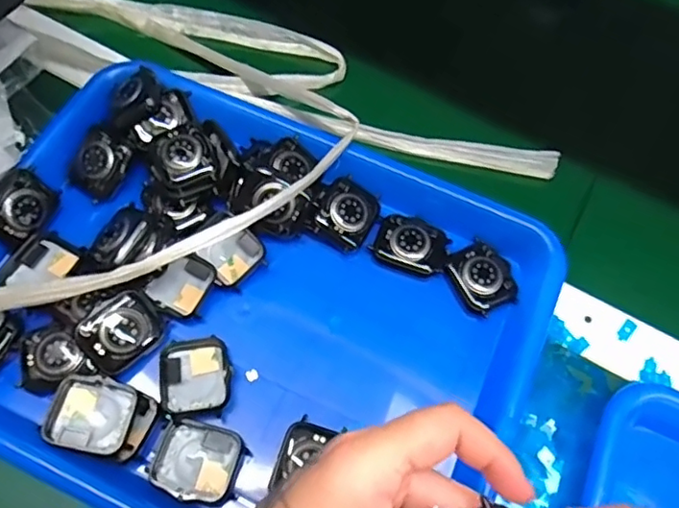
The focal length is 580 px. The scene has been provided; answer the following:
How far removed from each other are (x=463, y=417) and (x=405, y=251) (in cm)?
14.9

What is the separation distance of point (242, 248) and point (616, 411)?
0.767ft

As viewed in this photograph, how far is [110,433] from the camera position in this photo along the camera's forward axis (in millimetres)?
308

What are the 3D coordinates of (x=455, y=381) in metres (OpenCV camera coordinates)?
(0.069, 0.075, 0.343)

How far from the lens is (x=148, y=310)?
33.8 cm

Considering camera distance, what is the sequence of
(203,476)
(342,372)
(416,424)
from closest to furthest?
(416,424) → (203,476) → (342,372)

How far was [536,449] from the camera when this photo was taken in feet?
1.072

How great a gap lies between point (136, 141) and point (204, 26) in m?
0.140

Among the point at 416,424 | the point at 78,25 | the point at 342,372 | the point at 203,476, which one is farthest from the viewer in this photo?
the point at 78,25

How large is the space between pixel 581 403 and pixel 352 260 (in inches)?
6.31

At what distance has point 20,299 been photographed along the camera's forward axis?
0.308 meters

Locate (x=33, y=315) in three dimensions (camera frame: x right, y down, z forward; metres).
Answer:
(-0.176, 0.035, 0.337)

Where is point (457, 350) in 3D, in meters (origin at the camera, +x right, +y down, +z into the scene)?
(0.071, 0.058, 0.349)

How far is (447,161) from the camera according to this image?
415 mm

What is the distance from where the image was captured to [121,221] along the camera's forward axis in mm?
347

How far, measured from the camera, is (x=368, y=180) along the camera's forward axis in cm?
38.3

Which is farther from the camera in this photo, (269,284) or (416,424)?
(269,284)

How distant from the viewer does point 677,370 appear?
35.4cm

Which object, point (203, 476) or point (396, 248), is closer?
point (203, 476)

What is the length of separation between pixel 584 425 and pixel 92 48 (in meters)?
0.491

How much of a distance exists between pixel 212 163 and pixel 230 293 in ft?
0.267

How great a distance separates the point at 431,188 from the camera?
0.383m
